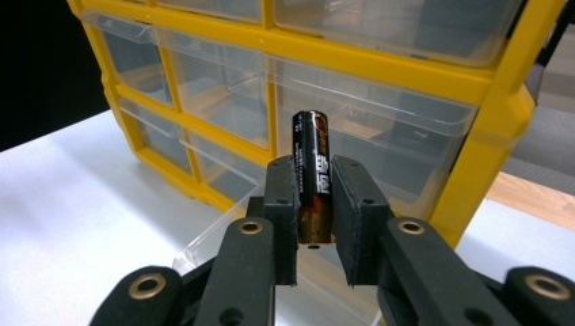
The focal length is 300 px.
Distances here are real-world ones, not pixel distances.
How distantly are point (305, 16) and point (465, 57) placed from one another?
8.0 cm

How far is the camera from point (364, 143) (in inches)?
6.84

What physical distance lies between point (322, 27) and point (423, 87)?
0.061 metres

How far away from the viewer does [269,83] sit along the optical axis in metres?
0.191

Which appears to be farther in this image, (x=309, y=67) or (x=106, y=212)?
(x=106, y=212)

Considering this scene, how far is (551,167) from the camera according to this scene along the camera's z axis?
1.090 meters

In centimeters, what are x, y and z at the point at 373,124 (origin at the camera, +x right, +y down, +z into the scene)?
(4.9, -2.2, 16.3)

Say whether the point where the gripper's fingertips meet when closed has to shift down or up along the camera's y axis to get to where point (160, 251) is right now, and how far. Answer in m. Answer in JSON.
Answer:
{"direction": "down", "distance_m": 0.083}

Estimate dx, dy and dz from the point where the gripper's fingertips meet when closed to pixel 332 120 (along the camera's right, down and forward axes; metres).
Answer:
(0.020, -0.035, 0.068)

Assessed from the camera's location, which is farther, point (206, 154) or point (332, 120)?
point (206, 154)

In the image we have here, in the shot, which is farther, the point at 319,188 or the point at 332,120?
the point at 332,120

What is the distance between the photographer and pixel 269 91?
7.65 inches

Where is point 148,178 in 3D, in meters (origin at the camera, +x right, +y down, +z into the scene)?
(-0.185, 0.020, 0.394)

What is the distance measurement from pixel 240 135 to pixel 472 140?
0.557ft

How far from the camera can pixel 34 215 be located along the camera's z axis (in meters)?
0.347

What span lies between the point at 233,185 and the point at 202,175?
52 mm

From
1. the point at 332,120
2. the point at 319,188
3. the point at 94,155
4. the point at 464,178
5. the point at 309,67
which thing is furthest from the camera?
the point at 94,155

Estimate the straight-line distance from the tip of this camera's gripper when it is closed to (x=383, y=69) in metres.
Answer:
0.067

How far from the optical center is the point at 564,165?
43.19 inches

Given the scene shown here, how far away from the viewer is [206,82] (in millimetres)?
240

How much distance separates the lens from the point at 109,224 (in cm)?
33.4

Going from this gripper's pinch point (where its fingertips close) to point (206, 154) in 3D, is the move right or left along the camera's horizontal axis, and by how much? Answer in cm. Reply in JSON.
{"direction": "left", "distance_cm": 8.4}

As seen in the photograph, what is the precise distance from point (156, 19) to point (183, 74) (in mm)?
46

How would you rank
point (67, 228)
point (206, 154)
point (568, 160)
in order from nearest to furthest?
1. point (206, 154)
2. point (67, 228)
3. point (568, 160)

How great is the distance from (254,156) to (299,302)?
5.35 inches

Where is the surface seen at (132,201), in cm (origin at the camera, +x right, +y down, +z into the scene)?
(-19.0, 4.7, 36.2)

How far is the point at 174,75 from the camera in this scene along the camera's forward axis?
262mm
